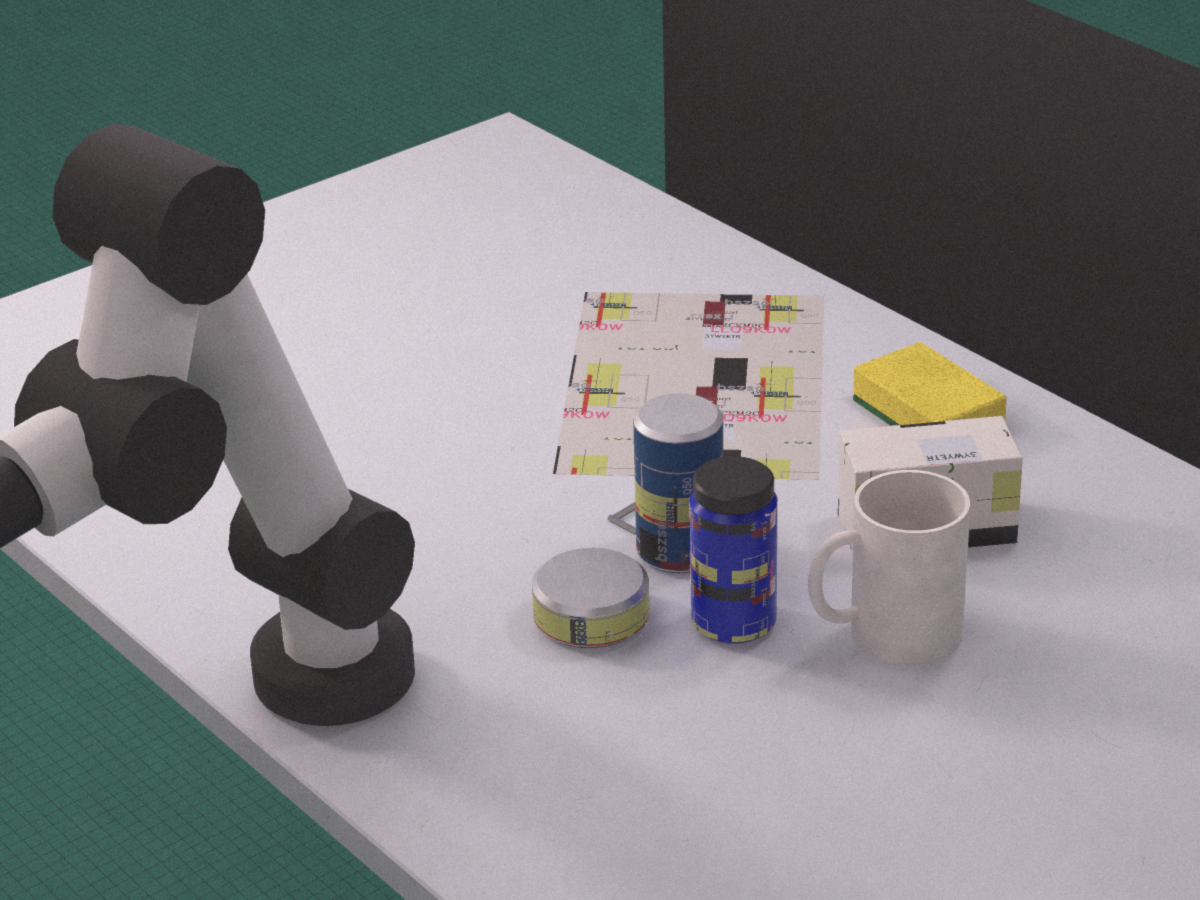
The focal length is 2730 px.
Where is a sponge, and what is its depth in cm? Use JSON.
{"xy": [923, 389], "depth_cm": 219.4}
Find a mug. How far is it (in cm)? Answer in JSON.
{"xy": [903, 567], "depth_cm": 189.5}
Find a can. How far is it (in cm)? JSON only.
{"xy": [669, 473], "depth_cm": 199.2}
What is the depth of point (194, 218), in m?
1.61
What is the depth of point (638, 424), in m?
2.00
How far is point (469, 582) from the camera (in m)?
2.04
